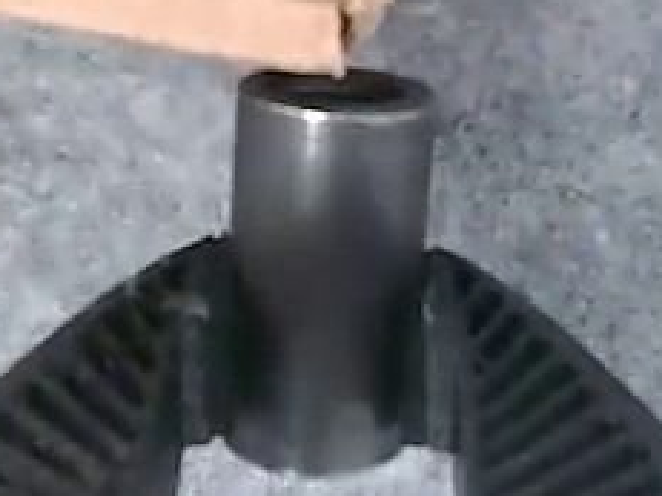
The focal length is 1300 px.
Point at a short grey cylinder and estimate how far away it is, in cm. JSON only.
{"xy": [333, 153], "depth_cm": 11.4}
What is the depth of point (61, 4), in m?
0.120
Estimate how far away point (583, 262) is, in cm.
15.9
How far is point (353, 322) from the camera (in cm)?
11.7
